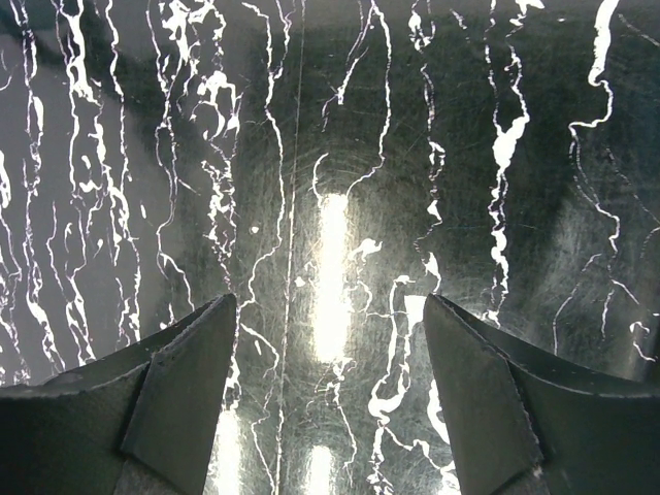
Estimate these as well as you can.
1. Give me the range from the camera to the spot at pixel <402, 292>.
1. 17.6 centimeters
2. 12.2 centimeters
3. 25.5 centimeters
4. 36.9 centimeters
3. 25.5 centimeters
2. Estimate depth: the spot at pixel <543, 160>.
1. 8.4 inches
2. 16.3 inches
1. 8.4 inches
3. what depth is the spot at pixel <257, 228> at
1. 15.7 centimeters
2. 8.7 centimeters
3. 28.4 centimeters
3. 28.4 centimeters
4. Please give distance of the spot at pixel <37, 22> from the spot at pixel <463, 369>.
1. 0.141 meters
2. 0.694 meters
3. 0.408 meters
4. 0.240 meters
3. 0.408 meters
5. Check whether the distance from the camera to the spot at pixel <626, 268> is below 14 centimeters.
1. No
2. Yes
1. No
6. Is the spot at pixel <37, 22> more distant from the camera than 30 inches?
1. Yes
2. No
2. No
